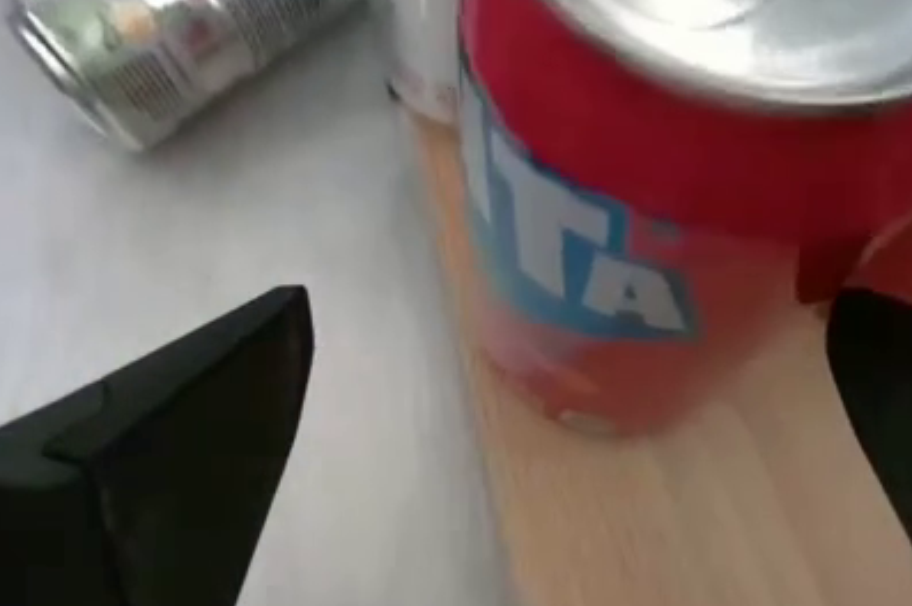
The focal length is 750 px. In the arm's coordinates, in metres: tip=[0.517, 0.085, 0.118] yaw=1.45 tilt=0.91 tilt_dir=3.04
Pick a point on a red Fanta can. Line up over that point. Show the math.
Red Fanta can: at (736, 141)
Where the gripper would land: (571, 337)
Gap right in the image ≈ 0.014 m
Gap up in the image ≈ 0.003 m
Image right, in the arm's axes = (cos(yaw), sin(yaw)) = (cos(1.45), sin(1.45)) = (0.121, 0.993)
Image up, in the arm's axes = (-sin(yaw), cos(yaw)) = (-0.993, 0.121)
Move = gap right × image right + gap up × image up = 0.014 × (0.121, 0.993) + 0.003 × (-0.993, 0.121) = (-0.001, 0.014) m
Goal = tip + move = (0.517, 0.085) + (-0.001, 0.014) = (0.516, 0.099) m
Distance to move = √((-0.001)² + 0.014²) = 0.014 m
Already lined up (within 0.02 m)? 0.014 < 0.02, so yes
